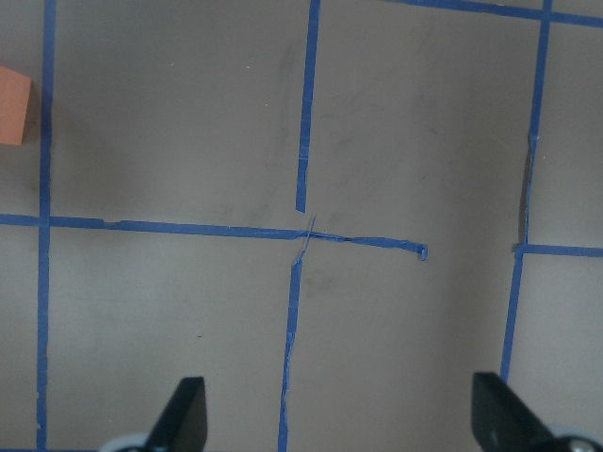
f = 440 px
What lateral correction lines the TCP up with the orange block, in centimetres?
The off-center distance of the orange block from the gripper centerline is 26.6 cm left.
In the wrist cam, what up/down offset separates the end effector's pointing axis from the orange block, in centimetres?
According to the wrist camera, the orange block sits relative to the claw's center line at 15.9 cm up.
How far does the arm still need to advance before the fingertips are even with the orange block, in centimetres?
The gripper's remaining advance to be level with the orange block is 23.5 cm.
